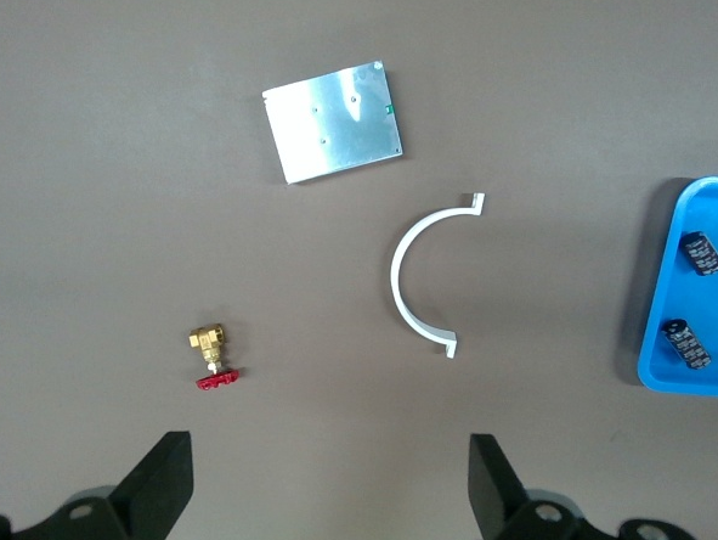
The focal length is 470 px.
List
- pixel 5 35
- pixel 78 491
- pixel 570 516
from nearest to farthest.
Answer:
pixel 570 516 → pixel 5 35 → pixel 78 491

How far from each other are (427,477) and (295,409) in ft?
0.668

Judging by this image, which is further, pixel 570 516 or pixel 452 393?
pixel 452 393

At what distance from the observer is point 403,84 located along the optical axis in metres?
0.532

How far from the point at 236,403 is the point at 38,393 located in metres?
0.258

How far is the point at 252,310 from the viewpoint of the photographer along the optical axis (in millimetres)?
585

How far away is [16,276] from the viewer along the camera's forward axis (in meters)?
0.572

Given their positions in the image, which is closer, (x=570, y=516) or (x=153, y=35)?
(x=570, y=516)

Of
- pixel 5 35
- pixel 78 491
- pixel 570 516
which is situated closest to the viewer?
pixel 570 516

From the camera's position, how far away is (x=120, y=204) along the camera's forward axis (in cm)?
55.7

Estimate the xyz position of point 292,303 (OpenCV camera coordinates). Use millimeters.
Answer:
(-83, 42, 583)

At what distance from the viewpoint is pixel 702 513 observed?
650mm

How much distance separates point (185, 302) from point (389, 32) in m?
0.395

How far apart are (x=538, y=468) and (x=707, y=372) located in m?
0.248

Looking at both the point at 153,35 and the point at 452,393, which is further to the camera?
the point at 452,393

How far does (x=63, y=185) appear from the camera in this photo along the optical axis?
0.551 metres

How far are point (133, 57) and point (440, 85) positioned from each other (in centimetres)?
34.3

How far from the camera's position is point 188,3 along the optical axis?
0.513 metres

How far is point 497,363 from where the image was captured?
600 mm

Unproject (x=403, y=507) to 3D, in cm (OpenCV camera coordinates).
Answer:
(6.2, 33.0, 64.3)

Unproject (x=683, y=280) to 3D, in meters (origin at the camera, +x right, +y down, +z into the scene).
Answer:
(0.401, 0.013, 0.577)

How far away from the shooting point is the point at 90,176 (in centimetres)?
55.0

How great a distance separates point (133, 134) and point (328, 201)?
0.774ft
